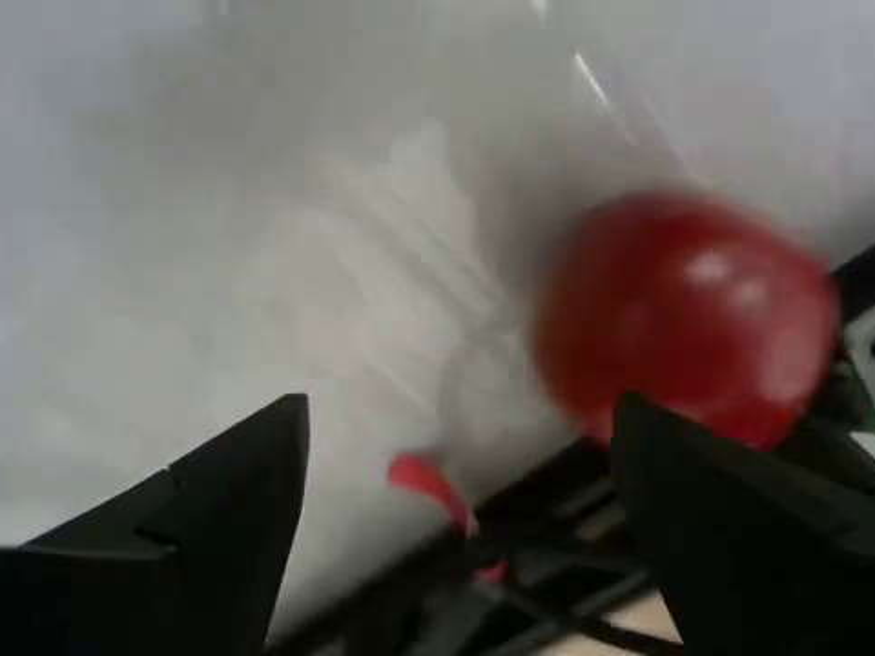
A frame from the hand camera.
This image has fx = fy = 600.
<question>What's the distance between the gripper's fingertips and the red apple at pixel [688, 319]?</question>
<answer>6.1 centimetres</answer>
